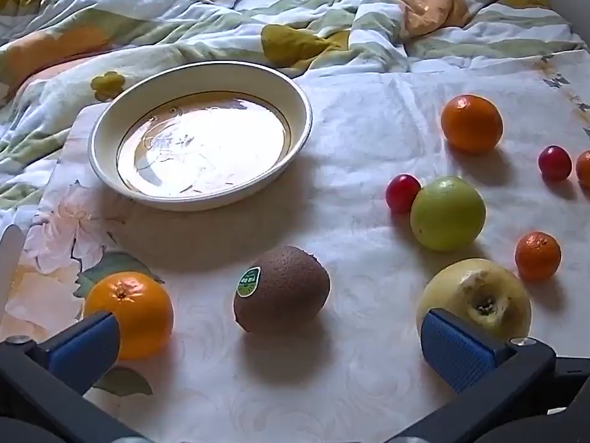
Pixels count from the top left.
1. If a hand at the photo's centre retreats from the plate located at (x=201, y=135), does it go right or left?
right
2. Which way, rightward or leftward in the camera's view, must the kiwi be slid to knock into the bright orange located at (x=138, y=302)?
leftward
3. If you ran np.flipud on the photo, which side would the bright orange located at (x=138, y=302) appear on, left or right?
left
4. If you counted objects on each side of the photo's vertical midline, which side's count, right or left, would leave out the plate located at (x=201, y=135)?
right
